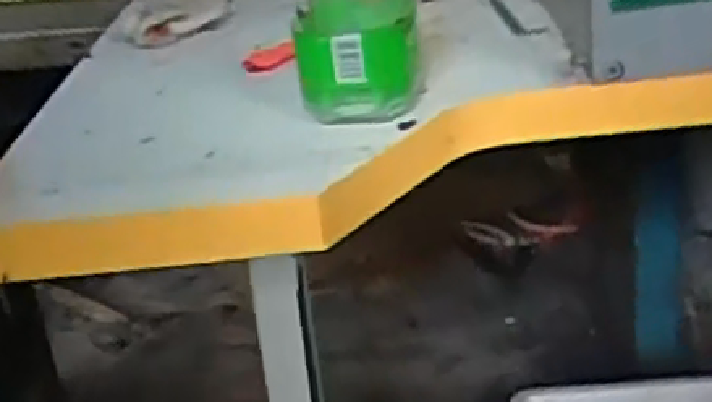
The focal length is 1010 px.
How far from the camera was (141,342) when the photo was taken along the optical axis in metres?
1.992

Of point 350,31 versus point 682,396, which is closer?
point 350,31

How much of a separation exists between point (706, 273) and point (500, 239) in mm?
516

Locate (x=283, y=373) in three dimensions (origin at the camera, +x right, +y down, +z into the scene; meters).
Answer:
(-0.071, 0.171, 1.016)

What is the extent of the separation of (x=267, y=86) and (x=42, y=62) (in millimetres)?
533

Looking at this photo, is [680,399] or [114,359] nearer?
[680,399]

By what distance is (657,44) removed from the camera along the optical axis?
666 millimetres

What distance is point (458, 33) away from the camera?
85.5 cm

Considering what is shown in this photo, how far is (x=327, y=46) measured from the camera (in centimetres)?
65.2

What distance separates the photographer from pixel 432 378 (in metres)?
1.755

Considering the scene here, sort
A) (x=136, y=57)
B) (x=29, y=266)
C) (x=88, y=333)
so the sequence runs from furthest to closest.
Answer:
(x=88, y=333)
(x=136, y=57)
(x=29, y=266)

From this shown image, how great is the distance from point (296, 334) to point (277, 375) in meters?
0.058

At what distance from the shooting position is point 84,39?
1.167m

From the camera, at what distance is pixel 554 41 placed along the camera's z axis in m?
0.795

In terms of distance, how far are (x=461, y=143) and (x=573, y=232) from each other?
1491 millimetres

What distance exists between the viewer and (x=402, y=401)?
172.5cm

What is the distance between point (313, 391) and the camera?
3.484ft

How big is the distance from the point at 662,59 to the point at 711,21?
3.9 cm

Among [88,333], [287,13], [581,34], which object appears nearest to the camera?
[581,34]

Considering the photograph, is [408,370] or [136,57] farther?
[408,370]

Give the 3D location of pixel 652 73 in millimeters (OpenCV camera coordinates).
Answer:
(203, -87, 686)

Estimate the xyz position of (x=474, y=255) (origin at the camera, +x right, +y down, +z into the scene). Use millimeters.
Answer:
(255, 116, 2176)

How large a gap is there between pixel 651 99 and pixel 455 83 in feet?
0.474
